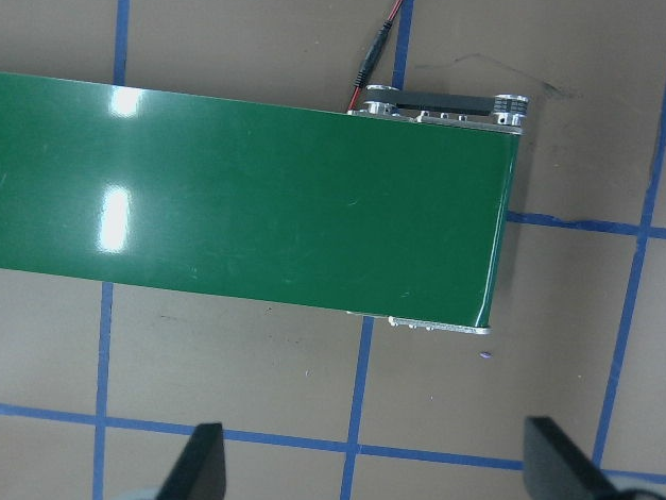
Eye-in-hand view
Q1. Distance of the spot at 563,477 from the lens, in cm?
A1. Around 11.9cm.

Q2. Distance of the spot at 624,342 from the lens, in cm?
A2. Around 46.1cm.

Q3. Distance of the spot at 525,273 from the lens, in cm?
A3. Around 45.2cm.

Q4. Distance of the spot at 555,417 from the lens, in cm?
A4. Around 47.4cm.

Q5. Distance of the spot at 327,346 from the lens, in cm?
A5. Around 46.5cm.

Q6. Distance of the spot at 541,232 from the lens, in cm?
A6. Around 44.6cm.

Q7. Depth reading at the spot at 644,43, in cm?
A7. Close to 42.0cm.

Q8. Judging from the image, how far is the spot at 624,342 from the spot at 644,43, in cm?
A8. I get 26.9cm.

